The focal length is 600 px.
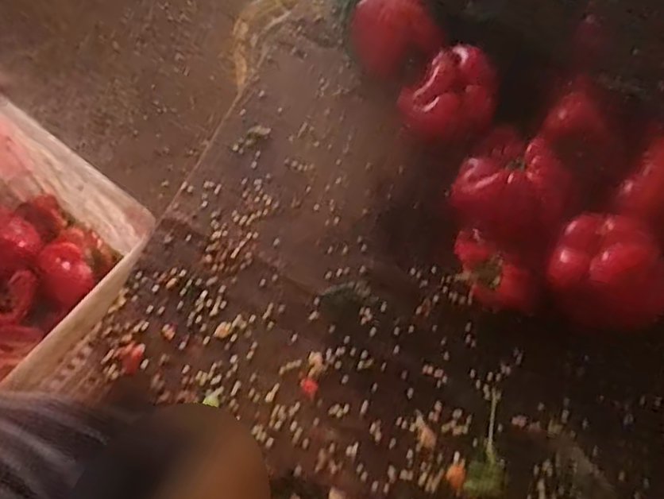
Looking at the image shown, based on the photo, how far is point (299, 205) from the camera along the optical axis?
0.622 meters

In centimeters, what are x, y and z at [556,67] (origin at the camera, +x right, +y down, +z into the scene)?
(22.4, -18.2, 60.2)

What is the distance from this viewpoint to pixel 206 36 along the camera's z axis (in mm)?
1265

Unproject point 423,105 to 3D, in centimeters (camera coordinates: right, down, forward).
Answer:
(9.2, -14.5, 60.4)

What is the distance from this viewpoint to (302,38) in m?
0.717

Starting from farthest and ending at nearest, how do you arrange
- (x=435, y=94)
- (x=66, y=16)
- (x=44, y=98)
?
(x=66, y=16) → (x=44, y=98) → (x=435, y=94)

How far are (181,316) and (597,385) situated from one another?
39.5 cm

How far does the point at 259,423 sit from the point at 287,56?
16.43 inches

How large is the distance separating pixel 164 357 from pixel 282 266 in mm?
138

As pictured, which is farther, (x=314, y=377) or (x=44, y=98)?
(x=44, y=98)

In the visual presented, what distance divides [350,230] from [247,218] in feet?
0.347

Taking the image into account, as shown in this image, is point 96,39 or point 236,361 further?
point 96,39

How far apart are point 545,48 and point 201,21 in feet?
2.899

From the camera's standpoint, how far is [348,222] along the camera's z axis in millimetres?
613

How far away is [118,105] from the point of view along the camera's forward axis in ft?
3.864

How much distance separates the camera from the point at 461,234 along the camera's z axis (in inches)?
23.95

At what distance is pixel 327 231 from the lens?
60.9 centimetres

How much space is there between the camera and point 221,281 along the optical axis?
0.580 meters

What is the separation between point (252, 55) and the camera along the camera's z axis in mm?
762

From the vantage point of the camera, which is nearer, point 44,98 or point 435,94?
point 435,94

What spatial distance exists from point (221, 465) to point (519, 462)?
259mm

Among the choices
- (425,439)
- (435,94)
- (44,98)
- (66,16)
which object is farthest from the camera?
(66,16)

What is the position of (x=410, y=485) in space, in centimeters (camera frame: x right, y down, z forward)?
(6.7, 20.1, 51.5)
